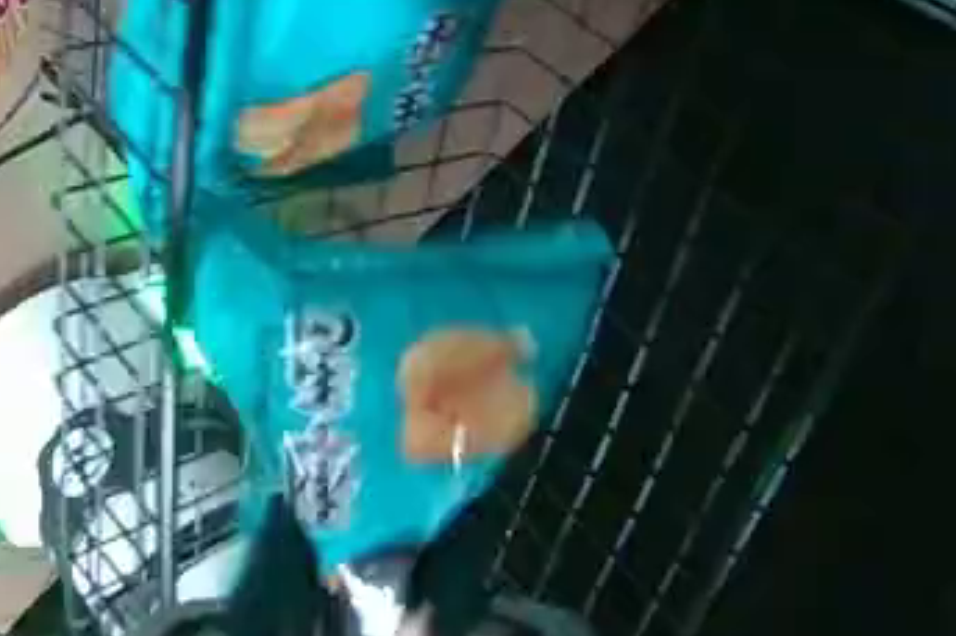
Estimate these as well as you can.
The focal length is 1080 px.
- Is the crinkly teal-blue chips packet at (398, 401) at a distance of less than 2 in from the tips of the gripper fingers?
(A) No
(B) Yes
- B
